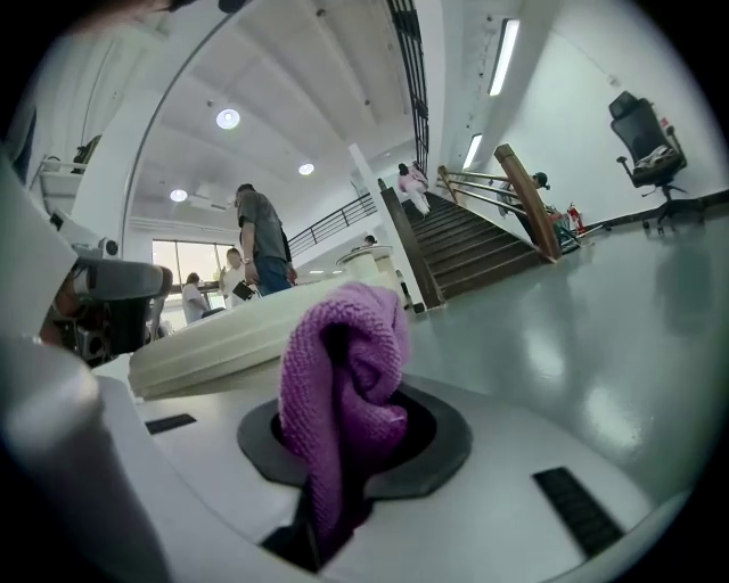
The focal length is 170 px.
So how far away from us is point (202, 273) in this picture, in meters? It's 4.923 m away.
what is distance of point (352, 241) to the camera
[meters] Looks like 6.144 m.
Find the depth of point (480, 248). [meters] Estimated at 1.846 m.
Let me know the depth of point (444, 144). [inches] I'd estimate 93.6 in.
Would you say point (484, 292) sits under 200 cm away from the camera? Yes.
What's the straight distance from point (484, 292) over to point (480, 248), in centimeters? They're about 80.9 cm apart.
